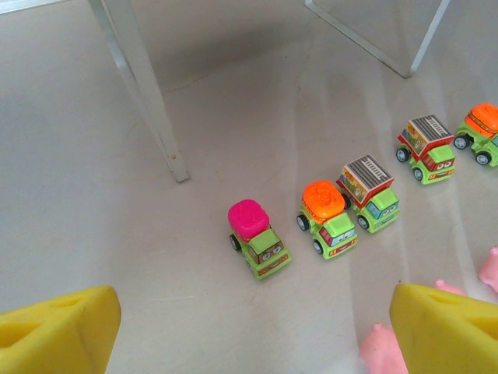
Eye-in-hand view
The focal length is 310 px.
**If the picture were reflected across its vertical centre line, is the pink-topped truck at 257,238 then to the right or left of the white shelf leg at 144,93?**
Left

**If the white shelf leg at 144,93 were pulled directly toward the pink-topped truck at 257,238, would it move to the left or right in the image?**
Right

